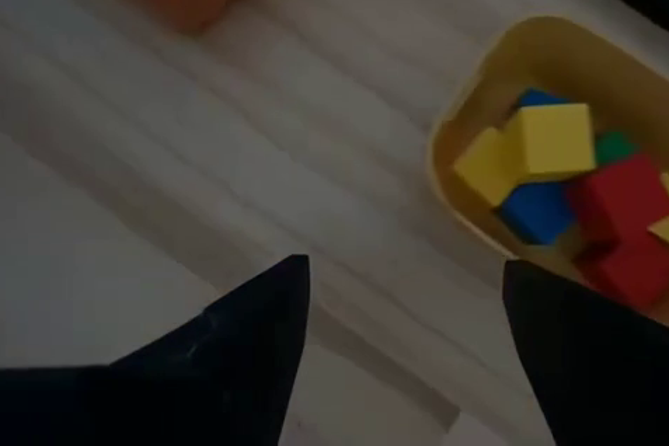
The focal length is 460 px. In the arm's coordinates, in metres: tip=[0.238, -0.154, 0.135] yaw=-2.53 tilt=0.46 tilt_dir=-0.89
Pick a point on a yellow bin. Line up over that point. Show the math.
Yellow bin: pixel (550, 55)
Going straight down, the gripper lands at: (397, 256)
Gap right in the image ≈ 0.075 m
Gap up in the image ≈ 0.100 m
Image right, in the arm's axes = (cos(yaw), sin(yaw)) = (cos(-2.53), sin(-2.53)) = (-0.819, -0.574)
Image up, in the arm's axes = (-sin(yaw), cos(yaw)) = (0.574, -0.819)
Move = gap right × image right + gap up × image up = 0.075 × (-0.819, -0.574) + 0.100 × (0.574, -0.819) = (-0.004, -0.125) m
Target = tip + move = (0.238, -0.154) + (-0.004, -0.125) = (0.234, -0.279) m
Distance to move = √((-0.004)² + (-0.125)²) = 0.125 m
Lined up already (within 0.02 m)? 0.125 ≥ 0.02, so no
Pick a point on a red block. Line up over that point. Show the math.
Red block: pixel (619, 198)
Going straight down, the gripper lands at: (397, 256)
Gap right in the image ≈ 0.098 m
Gap up in the image ≈ 0.028 m
Image right, in the arm's axes = (cos(yaw), sin(yaw)) = (cos(-2.53), sin(-2.53)) = (-0.819, -0.574)
Image up, in the arm's axes = (-sin(yaw), cos(yaw)) = (0.574, -0.819)
Move = gap right × image right + gap up × image up = 0.098 × (-0.819, -0.574) + 0.028 × (0.574, -0.819) = (-0.064, -0.079) m
Target = tip + move = (0.238, -0.154) + (-0.064, -0.079) = (0.174, -0.233) m
Distance to move = √((-0.064)² + (-0.079)²) = 0.102 m
Lined up already (within 0.02 m)? 0.102 ≥ 0.02, so no
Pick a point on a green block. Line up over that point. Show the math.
Green block: pixel (615, 149)
Going straight down, the gripper lands at: (397, 256)
Gap right in the image ≈ 0.107 m
Gap up in the image ≈ 0.055 m
Image right, in the arm's axes = (cos(yaw), sin(yaw)) = (cos(-2.53), sin(-2.53)) = (-0.819, -0.574)
Image up, in the arm's axes = (-sin(yaw), cos(yaw)) = (0.574, -0.819)
Move = gap right × image right + gap up × image up = 0.107 × (-0.819, -0.574) + 0.055 × (0.574, -0.819) = (-0.056, -0.106) m
Target = tip + move = (0.238, -0.154) + (-0.056, -0.106) = (0.182, -0.260) m
Distance to move = √((-0.056)² + (-0.106)²) = 0.120 m
Lined up already (within 0.02 m)? 0.120 ≥ 0.02, so no
